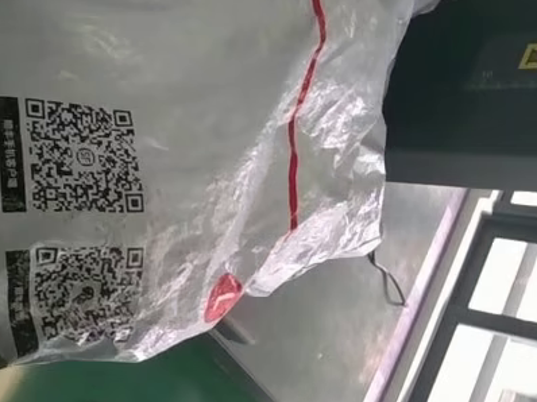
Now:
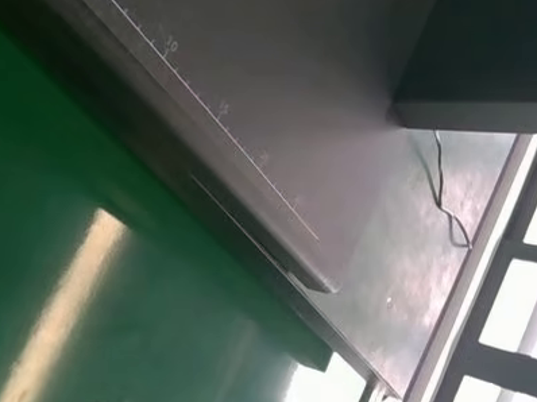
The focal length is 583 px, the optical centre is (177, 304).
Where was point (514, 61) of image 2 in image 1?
[434, 112]
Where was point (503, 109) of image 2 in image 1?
[424, 159]
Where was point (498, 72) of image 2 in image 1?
[419, 122]
